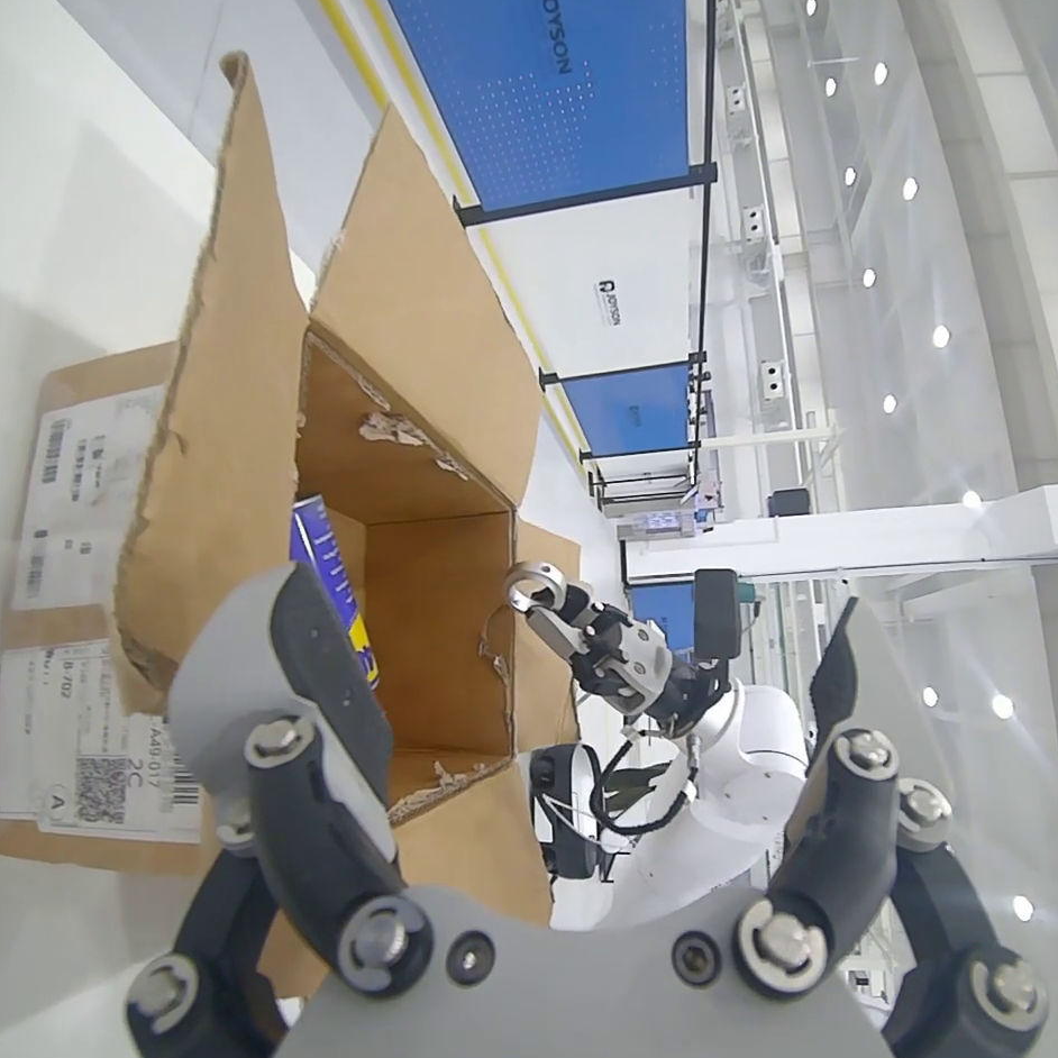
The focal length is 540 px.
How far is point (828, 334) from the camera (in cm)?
627.4
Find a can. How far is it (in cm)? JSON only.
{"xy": [311, 537], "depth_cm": 36.9}
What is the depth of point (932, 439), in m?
5.46
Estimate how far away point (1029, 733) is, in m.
4.70
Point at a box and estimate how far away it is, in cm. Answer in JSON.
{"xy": [397, 401], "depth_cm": 30.2}
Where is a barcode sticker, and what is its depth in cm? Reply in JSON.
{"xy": [76, 767], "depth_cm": 21.1}
